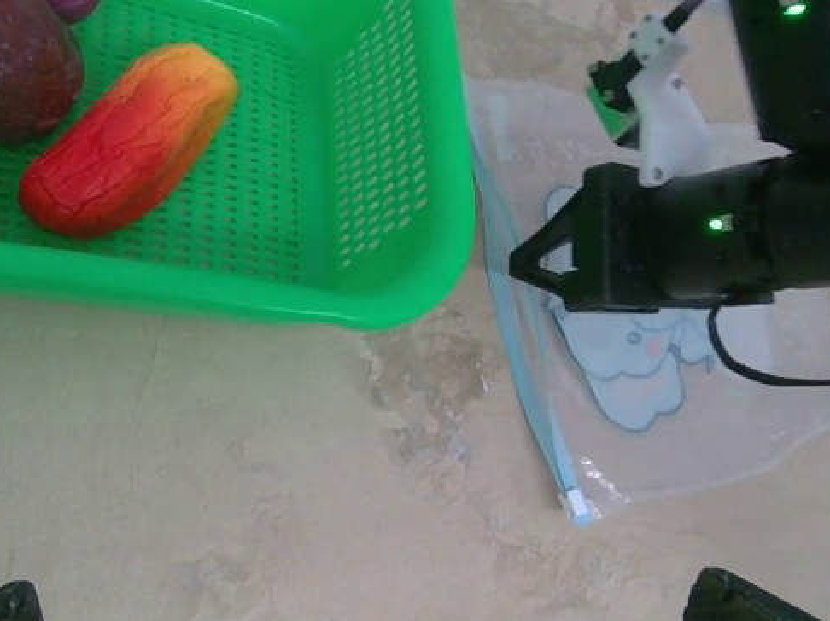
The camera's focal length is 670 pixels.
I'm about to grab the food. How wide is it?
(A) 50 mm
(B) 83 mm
A
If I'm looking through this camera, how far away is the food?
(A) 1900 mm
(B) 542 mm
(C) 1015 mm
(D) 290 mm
D
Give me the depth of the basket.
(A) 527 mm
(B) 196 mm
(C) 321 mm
C
